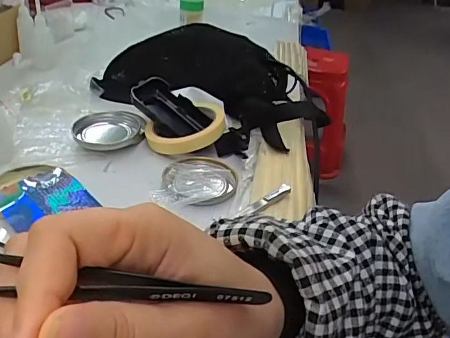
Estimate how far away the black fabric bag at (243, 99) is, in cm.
59.8
